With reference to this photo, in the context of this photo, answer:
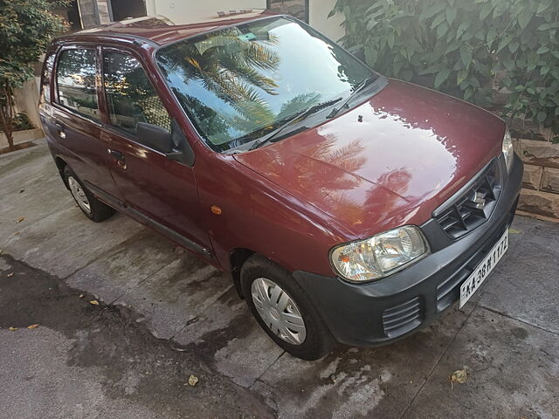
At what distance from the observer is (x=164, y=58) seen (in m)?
2.80

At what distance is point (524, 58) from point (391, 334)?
2.53m

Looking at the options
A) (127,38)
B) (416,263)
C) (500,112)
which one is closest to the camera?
(416,263)

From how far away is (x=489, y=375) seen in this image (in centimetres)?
237

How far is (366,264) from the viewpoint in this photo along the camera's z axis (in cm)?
203

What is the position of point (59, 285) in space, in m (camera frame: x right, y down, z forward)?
(-1.86, 0.64, 3.74)

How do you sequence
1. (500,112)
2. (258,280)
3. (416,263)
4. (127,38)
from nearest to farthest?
(416,263)
(258,280)
(127,38)
(500,112)

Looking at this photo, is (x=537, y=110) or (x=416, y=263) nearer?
(x=416, y=263)

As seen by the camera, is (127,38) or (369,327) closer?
(369,327)

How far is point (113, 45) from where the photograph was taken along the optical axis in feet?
10.2

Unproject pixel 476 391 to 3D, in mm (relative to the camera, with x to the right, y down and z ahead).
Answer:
(1022, 945, 2293)

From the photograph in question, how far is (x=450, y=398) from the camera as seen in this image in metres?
2.28

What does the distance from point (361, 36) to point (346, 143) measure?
2318 millimetres

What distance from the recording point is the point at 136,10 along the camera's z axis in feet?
38.1

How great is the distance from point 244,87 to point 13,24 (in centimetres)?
641

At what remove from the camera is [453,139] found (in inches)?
98.9

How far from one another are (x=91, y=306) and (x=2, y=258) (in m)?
1.54

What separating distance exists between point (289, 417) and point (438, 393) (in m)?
0.79

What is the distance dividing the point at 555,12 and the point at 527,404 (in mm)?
2636

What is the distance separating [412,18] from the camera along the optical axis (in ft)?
12.5

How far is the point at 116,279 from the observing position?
368 centimetres

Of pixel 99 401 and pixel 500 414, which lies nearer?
pixel 500 414

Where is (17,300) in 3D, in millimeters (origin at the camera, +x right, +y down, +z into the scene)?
(-2144, 748, 3623)
